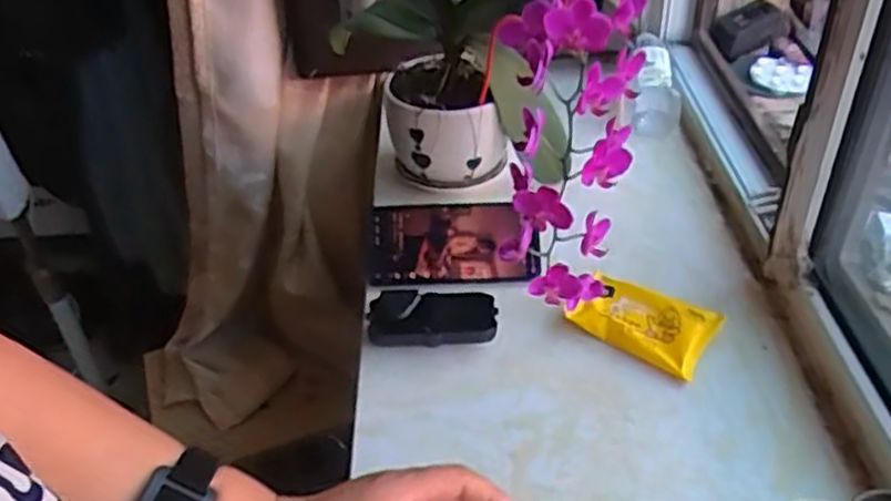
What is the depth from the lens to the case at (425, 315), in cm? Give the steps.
Edge pixels: (368, 318), (496, 318)
Actual size across the line of sight ≈ 11.2 cm
Size in pixels = 496 − 368 = 128 px
Focal length ≈ 780 px
Depth = focal length × actual size ÷ size in pixels = 780 × 11.2 ÷ 128 = 68.2 cm
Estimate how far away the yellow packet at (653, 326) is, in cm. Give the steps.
Edge pixels: (564, 309), (693, 374)
Actual size across the line of sight ≈ 12.7 cm
Size in pixels = √((693 − 564)² + (374 − 309)²) = 144 px
Depth = focal length × actual size ÷ size in pixels = 780 × 12.7 ÷ 144 = 68.8 cm
